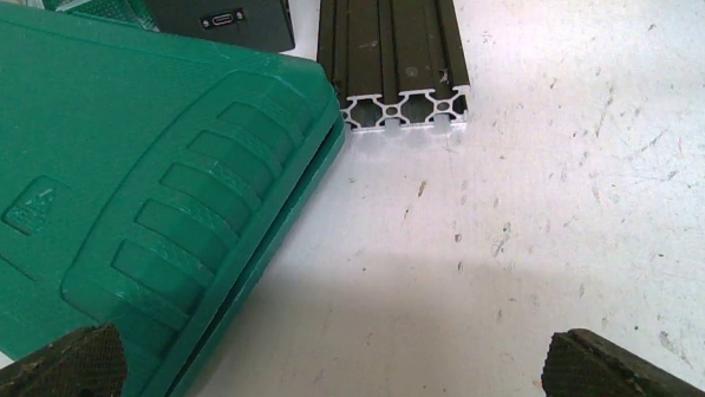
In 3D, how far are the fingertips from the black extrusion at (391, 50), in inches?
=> The black extrusion at (391, 50) lies roughly 5.3 in from the fingertips.
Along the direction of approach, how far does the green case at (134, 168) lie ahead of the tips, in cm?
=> For the fingertips to be even with the green case at (134, 168), the arm must advance 5.3 cm.
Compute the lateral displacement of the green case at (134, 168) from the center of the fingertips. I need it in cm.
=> The lateral shift required before the jaws line up with the green case at (134, 168) is 6.1 cm left.
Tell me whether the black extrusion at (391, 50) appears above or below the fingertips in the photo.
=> In the photo, the black extrusion at (391, 50) is above the fingertips.
